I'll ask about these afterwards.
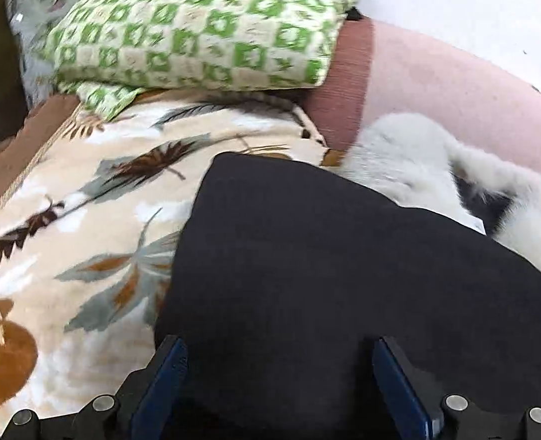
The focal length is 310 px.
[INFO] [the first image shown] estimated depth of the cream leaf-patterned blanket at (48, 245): 0.270 meters
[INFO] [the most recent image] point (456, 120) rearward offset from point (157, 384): 0.345 meters
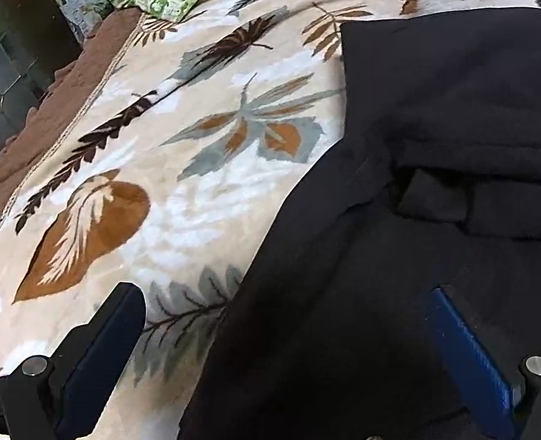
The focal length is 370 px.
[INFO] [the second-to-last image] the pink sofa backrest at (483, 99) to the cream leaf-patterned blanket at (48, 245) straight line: 0.666 meters
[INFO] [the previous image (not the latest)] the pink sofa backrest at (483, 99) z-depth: 0.415 meters
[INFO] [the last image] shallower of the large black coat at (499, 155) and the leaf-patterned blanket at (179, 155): the large black coat
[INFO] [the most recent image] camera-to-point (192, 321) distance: 0.229 meters
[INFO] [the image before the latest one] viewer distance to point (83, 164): 0.373 meters
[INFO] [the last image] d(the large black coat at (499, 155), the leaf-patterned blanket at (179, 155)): 0.262 meters
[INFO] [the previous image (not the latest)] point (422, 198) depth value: 0.268 meters
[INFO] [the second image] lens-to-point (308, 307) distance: 0.181 meters
